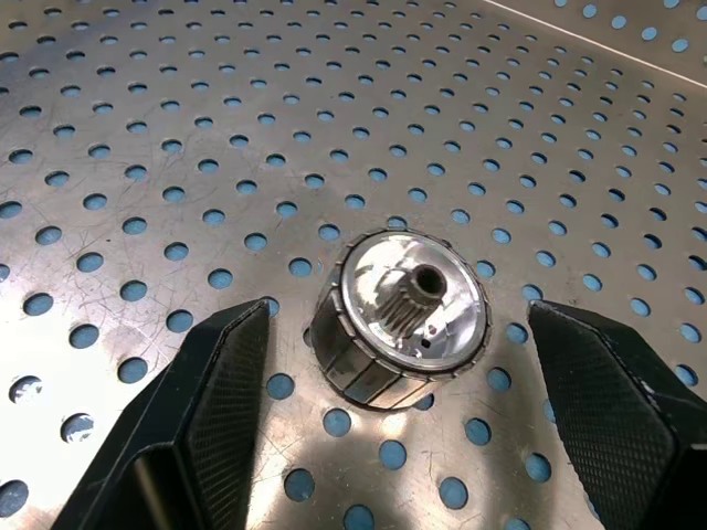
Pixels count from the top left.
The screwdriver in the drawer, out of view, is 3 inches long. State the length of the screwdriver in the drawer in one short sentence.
The screwdriver is 3 inches long.
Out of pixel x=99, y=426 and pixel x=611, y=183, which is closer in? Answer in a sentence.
Comparing pixel x=99, y=426 with pixel x=611, y=183, the nearer to the camera is pixel x=99, y=426.
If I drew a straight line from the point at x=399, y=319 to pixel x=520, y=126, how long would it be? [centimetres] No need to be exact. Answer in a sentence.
The 3D distance between the point at x=399, y=319 and pixel x=520, y=126 comes to 13 centimeters.
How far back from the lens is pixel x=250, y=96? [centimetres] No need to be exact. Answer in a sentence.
Looking through the camera, pixel x=250, y=96 is about 16 centimeters away.
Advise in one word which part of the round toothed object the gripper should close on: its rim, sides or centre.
Sides
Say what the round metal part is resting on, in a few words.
On a perforated metal surface
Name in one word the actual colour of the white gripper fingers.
Black
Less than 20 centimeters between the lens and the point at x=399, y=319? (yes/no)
Yes
